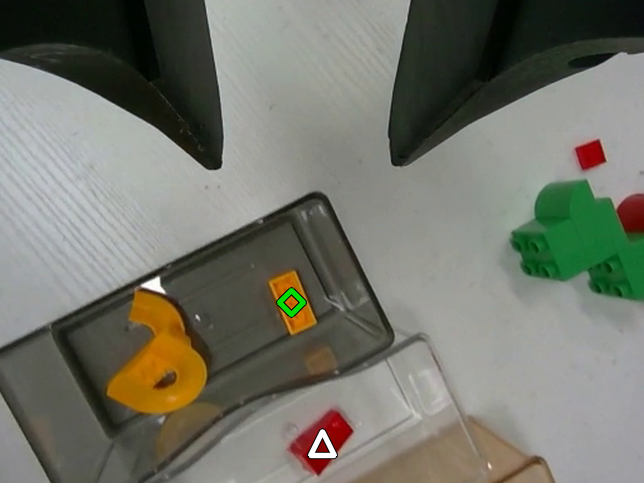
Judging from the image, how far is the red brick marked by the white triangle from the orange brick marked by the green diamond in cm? About 7.9 cm
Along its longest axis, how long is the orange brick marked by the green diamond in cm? About 3.4 cm
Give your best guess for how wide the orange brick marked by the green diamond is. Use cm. About 1.7 cm
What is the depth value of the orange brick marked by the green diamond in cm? About 27.8 cm
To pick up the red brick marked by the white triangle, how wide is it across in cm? About 2.0 cm
